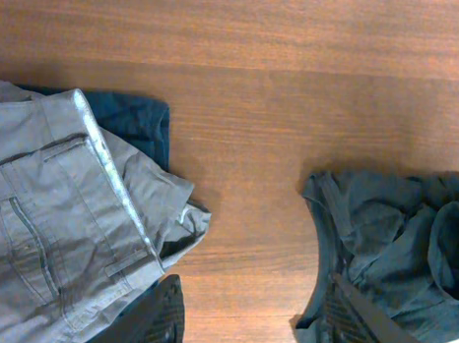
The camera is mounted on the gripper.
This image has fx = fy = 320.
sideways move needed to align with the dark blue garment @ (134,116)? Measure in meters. Just about 0.15 meters to the left.
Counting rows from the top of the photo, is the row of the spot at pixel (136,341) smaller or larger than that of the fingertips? The row number is larger for the spot at pixel (136,341).
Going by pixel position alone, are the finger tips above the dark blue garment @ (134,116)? No.
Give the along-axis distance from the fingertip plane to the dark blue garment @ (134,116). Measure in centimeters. Close to 32 centimeters.
